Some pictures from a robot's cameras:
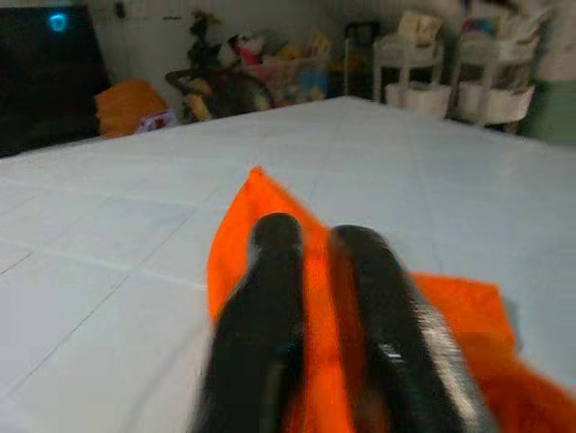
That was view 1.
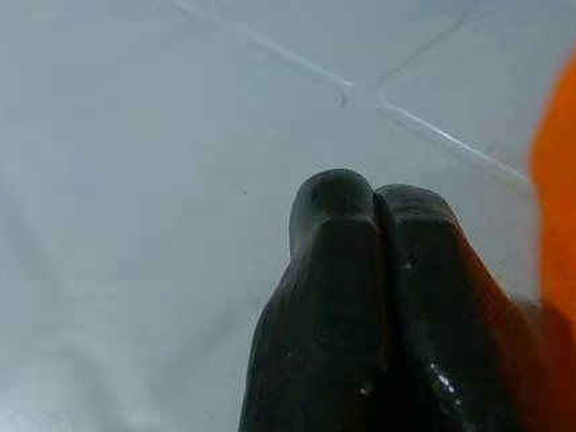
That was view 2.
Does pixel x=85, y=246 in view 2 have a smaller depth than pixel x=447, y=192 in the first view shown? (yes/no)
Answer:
Yes
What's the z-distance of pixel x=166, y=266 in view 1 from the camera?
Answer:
~246 millimetres
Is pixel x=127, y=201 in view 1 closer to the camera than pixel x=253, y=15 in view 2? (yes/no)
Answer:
No
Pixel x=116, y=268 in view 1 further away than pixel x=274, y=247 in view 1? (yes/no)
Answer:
Yes
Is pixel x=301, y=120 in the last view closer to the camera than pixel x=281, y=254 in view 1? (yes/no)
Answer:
No
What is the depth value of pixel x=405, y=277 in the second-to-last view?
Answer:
~72 millimetres
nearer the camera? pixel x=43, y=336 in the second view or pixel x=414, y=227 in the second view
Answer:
Pixel x=414, y=227 in the second view
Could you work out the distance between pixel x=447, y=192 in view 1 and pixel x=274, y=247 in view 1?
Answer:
~296 millimetres
